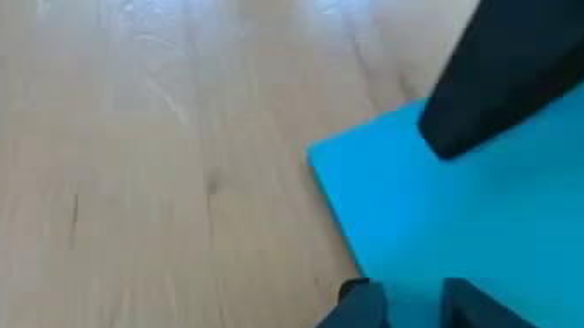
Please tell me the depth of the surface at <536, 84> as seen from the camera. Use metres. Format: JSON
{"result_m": 0.093}
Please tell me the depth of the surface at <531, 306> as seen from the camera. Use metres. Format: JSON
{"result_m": 0.092}
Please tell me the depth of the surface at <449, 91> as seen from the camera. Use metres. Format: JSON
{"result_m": 0.101}
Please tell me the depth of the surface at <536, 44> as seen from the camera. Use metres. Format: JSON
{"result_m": 0.091}
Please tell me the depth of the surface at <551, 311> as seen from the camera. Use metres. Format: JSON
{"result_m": 0.093}
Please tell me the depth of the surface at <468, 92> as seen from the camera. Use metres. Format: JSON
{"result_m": 0.100}
